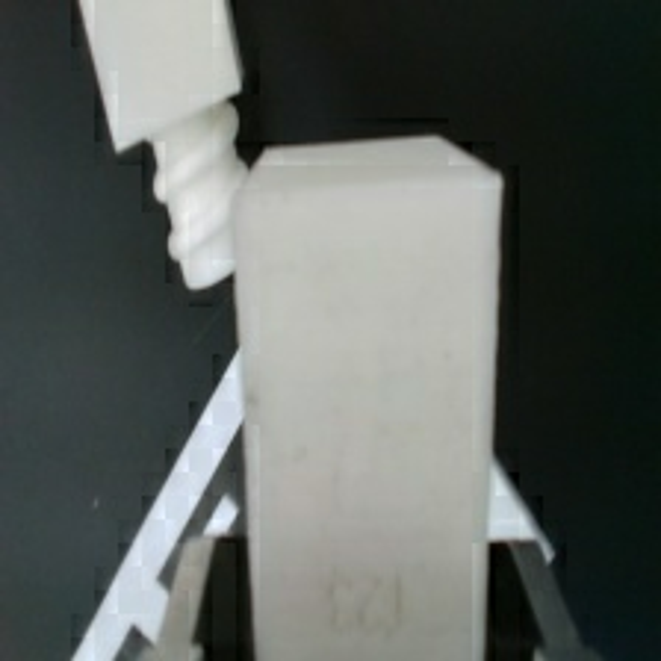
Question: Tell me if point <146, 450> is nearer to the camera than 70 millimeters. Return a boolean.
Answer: False

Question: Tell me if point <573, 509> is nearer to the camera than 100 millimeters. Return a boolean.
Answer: False

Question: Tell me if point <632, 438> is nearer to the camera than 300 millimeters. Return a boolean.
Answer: True

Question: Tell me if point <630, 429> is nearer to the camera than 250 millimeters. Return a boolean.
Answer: True

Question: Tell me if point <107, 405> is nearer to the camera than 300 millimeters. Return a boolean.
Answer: True

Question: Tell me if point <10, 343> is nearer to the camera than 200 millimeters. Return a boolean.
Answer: True

